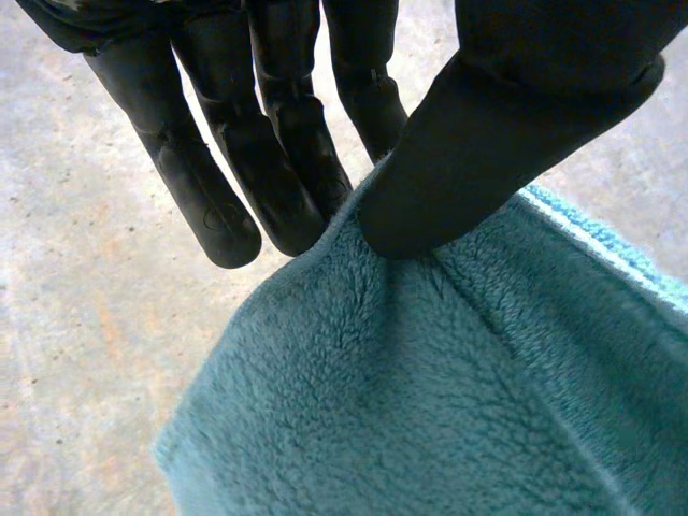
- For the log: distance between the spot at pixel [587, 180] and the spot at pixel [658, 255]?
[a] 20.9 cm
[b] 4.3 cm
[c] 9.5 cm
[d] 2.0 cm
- a
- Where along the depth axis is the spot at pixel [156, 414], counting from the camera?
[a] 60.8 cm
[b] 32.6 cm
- a
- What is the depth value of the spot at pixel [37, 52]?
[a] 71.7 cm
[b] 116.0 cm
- a
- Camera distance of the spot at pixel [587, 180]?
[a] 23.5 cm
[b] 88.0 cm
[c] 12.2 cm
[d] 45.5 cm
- b
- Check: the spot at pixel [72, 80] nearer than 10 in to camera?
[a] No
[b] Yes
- a
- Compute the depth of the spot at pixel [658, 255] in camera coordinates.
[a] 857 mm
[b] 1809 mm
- a
